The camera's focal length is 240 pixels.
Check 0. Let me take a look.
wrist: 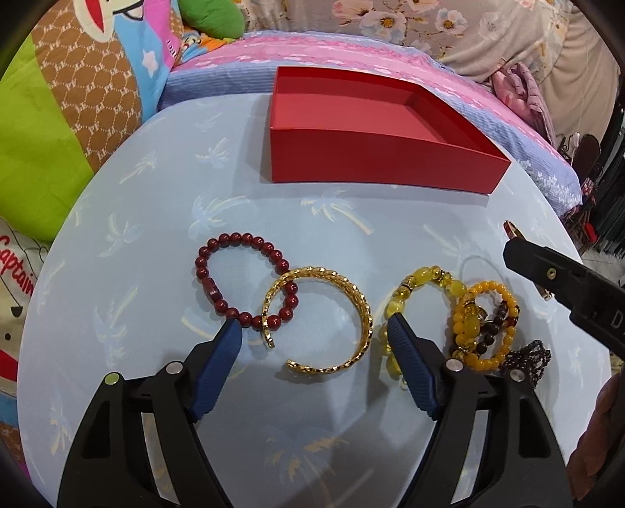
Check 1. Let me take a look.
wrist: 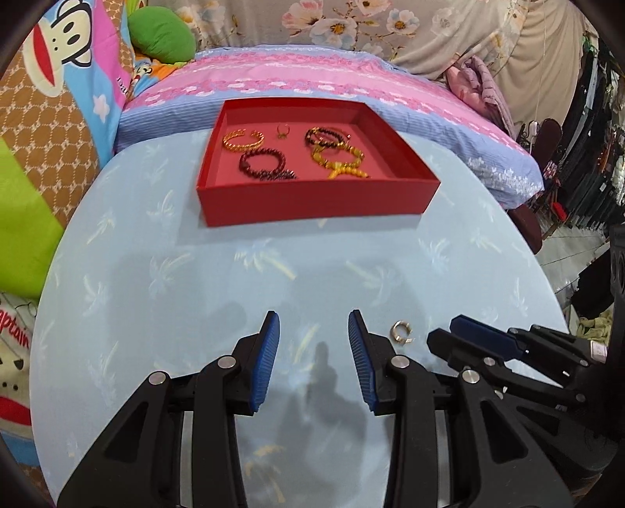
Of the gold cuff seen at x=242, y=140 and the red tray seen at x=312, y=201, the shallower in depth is the red tray.
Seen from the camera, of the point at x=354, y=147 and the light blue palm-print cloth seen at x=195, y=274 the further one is the point at x=354, y=147.
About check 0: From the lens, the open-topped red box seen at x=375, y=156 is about 17.5cm away.
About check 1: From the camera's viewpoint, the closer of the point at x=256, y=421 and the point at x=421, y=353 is the point at x=256, y=421.
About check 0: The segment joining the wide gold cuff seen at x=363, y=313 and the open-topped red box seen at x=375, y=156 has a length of 12.1cm.
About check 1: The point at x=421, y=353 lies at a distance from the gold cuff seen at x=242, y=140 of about 34.6cm.
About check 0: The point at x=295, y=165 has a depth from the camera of 17.3cm.
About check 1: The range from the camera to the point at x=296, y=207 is 21.6cm.
